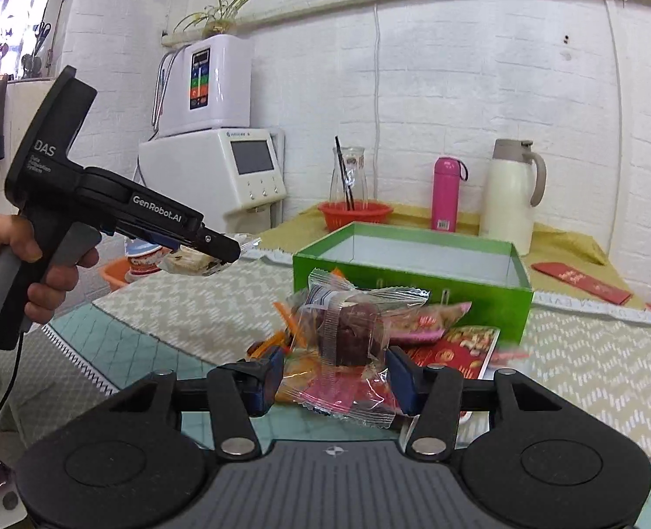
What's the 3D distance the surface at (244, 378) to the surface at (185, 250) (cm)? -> 18.4
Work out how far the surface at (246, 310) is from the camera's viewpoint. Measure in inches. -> 15.9
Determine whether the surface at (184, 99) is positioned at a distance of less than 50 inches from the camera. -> yes
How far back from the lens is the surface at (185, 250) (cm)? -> 24.6
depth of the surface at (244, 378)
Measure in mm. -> 92
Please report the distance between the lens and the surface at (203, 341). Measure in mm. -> 331
